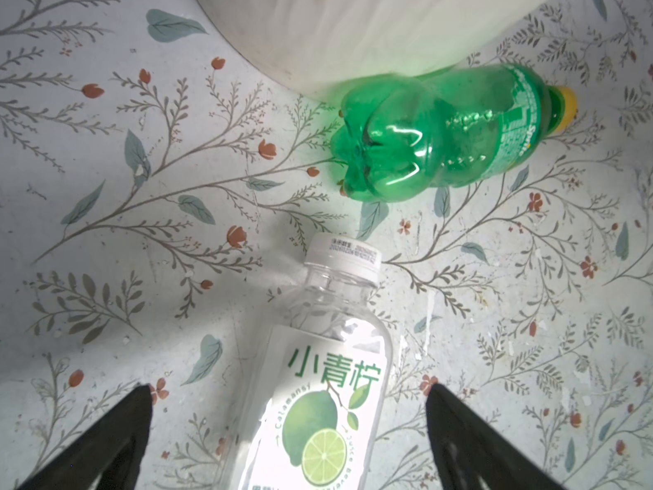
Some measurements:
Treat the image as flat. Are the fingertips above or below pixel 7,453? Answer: In the image, the fingertips are above pixel 7,453.
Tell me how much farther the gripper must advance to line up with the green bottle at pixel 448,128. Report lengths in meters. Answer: Approx. 0.080 m.
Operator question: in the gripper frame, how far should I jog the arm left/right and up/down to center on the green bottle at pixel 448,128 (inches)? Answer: Move 3.1 in right and 2.9 in up.
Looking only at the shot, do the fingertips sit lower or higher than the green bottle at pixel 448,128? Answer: In the shot, the fingertips appear lower than the green bottle at pixel 448,128.
